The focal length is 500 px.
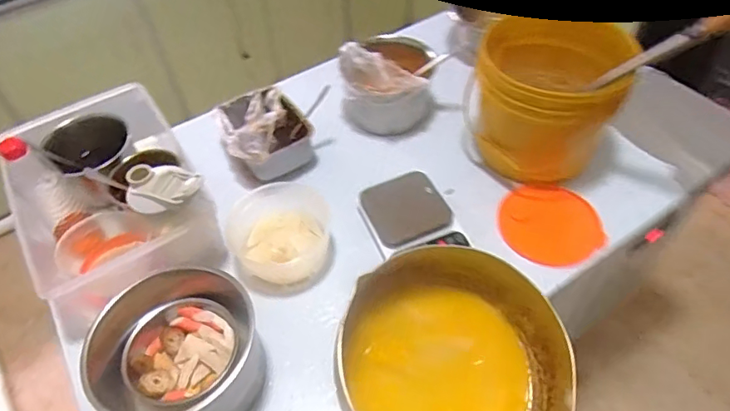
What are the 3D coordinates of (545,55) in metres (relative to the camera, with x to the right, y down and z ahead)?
(0.315, -0.263, 0.878)

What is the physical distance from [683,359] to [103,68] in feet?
6.962

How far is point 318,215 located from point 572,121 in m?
0.418

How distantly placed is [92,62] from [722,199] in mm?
2307

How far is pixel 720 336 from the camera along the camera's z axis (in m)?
1.386

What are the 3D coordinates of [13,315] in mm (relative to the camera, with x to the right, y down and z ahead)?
(-1127, 353, 1610)

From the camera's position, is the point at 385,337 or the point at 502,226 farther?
the point at 502,226

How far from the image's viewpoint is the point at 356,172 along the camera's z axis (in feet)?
2.956

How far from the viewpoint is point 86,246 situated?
31.10 inches

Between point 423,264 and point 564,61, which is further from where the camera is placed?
point 564,61

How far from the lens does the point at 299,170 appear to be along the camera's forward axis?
909mm

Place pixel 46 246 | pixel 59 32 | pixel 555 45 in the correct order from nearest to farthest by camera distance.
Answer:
pixel 46 246, pixel 555 45, pixel 59 32

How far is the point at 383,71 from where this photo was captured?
2.822ft

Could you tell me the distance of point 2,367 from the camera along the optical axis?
4.802ft

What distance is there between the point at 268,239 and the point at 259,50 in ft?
4.631

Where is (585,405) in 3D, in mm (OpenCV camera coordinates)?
(606, 549, 1377)

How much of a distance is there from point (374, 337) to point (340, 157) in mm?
508

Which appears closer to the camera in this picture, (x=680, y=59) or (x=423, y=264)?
(x=423, y=264)

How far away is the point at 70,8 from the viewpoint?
1680 millimetres

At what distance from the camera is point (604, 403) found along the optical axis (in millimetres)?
1428

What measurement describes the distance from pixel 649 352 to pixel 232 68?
5.726 feet

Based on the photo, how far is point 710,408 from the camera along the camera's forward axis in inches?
53.24

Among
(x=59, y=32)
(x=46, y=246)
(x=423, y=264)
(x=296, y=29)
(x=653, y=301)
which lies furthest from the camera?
(x=296, y=29)
